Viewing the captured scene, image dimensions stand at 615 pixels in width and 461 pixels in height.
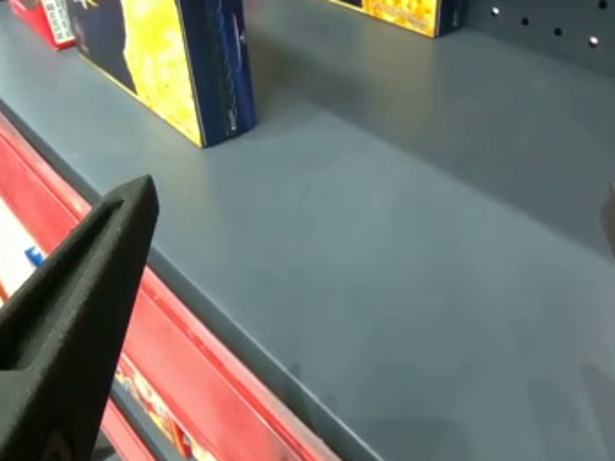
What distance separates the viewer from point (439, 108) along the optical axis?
0.34 m

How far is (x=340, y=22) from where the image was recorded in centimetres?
45.1

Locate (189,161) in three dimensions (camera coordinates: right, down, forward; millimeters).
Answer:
(-65, -38, 324)

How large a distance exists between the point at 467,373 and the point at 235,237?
0.12m

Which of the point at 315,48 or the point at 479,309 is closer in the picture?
the point at 479,309

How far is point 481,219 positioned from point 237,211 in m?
0.12

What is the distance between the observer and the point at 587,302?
23.1cm

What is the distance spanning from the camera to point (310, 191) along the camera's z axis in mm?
296

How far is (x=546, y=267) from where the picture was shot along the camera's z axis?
0.809ft

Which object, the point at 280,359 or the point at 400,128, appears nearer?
the point at 280,359

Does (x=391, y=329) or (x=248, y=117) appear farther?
(x=248, y=117)

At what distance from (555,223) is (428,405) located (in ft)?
0.38

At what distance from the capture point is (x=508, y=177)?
29.3 centimetres

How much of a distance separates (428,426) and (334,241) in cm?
9.8

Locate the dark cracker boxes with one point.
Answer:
[170,29]

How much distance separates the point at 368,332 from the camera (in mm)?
230

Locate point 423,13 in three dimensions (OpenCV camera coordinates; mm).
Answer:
(95, -178, 461)

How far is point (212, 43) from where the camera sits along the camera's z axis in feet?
1.01
